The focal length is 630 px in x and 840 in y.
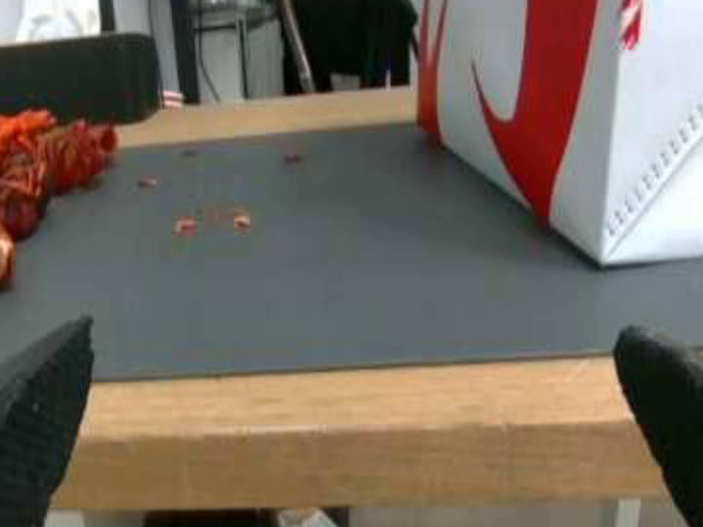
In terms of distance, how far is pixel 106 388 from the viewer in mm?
216

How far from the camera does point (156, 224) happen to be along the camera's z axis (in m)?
0.38

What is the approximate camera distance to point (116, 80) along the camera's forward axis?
722 mm

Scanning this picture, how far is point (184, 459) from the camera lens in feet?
0.62

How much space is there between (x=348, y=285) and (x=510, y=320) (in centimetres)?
7.2

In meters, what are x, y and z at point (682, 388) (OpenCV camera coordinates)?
(0.053, 0.015, 0.105)

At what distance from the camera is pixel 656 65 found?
25.3cm

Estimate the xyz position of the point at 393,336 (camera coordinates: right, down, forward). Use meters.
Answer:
(0.015, 0.020, 0.231)

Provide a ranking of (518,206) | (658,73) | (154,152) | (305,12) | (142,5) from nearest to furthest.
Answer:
1. (658,73)
2. (518,206)
3. (154,152)
4. (142,5)
5. (305,12)

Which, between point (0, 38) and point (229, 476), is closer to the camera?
point (229, 476)

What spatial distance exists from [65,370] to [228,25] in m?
1.88

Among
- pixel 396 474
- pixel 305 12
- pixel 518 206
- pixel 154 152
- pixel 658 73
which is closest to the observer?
pixel 396 474

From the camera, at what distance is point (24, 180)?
1.296 feet

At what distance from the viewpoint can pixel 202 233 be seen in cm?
35.2

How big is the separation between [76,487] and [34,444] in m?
0.11

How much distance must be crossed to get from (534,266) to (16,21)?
0.86 metres

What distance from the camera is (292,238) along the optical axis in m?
0.33

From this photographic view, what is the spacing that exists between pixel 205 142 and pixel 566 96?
38.9cm

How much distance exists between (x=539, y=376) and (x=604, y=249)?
83mm

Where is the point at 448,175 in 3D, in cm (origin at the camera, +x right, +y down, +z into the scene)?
(6.3, -4.2, 41.8)

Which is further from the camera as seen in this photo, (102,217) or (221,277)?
(102,217)

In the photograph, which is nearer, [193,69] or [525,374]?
[525,374]

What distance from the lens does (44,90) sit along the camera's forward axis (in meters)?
0.72
